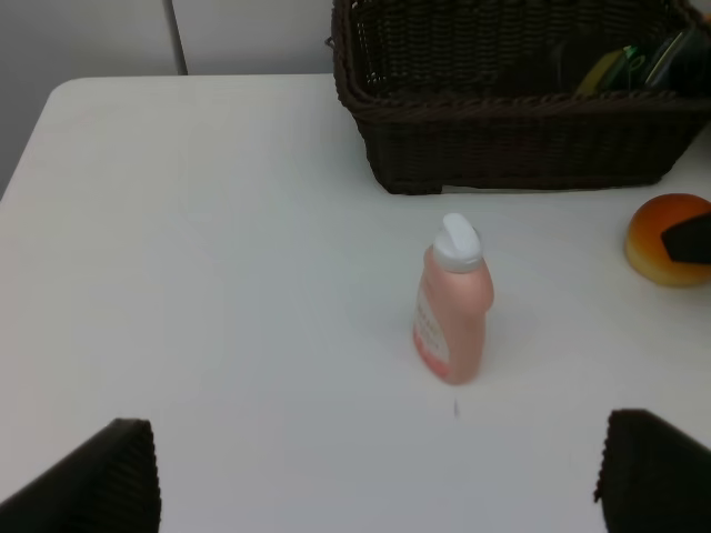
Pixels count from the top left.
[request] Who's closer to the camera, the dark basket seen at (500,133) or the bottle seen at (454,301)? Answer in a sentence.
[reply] Between the dark basket seen at (500,133) and the bottle seen at (454,301), the one closer to the camera is the bottle.
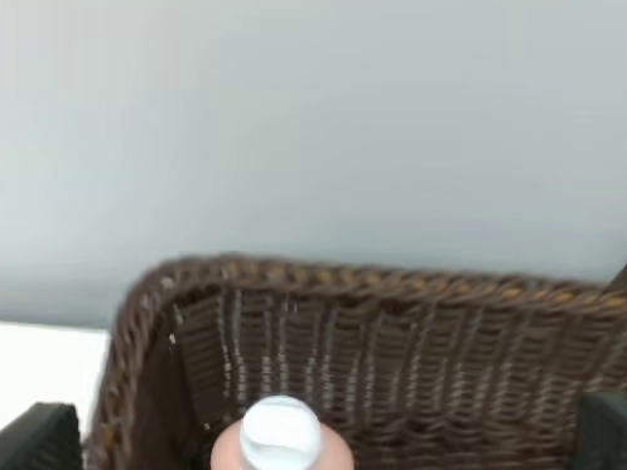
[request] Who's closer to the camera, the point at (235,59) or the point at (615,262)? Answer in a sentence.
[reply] Between the point at (235,59) and the point at (615,262), the one closer to the camera is the point at (235,59).
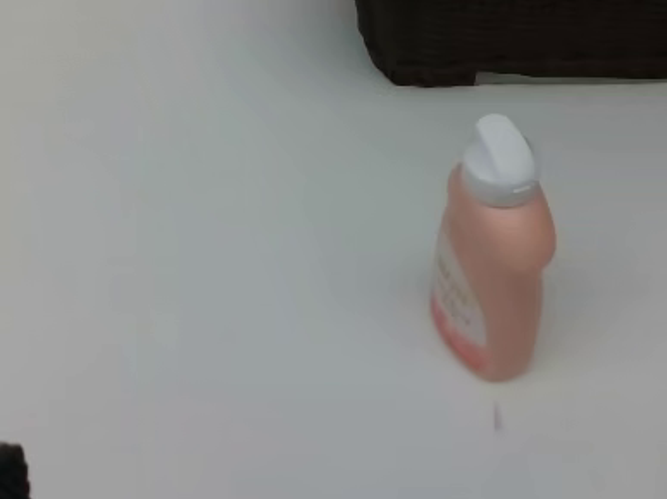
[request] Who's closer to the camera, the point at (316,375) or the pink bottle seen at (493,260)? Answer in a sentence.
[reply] Between the point at (316,375) and the pink bottle seen at (493,260), the one closer to the camera is the pink bottle seen at (493,260).
